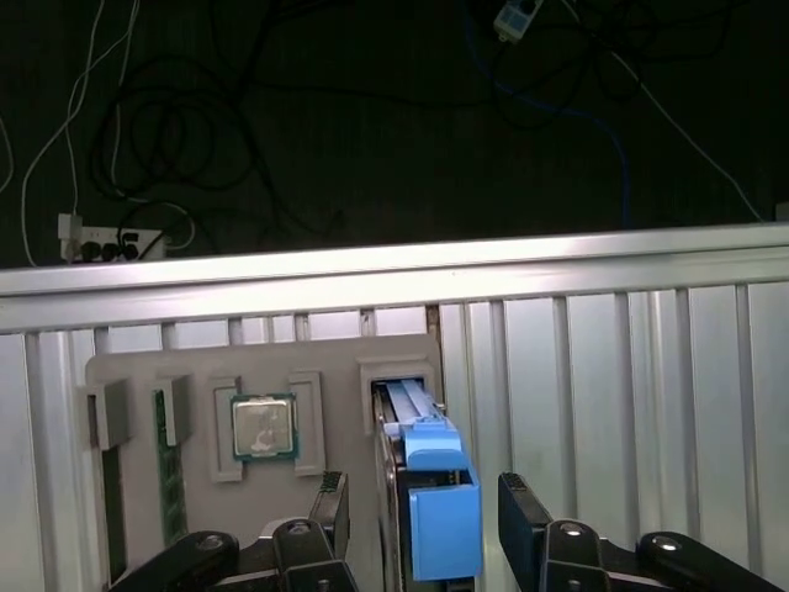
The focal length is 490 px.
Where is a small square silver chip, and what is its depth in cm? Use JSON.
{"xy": [264, 427], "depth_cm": 27.3}
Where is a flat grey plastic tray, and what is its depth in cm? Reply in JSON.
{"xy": [196, 359], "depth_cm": 28.2}
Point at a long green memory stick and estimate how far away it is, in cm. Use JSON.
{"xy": [171, 468], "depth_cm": 26.8}
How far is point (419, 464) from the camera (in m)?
0.136
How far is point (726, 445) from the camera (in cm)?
30.9
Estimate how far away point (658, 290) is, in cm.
30.6
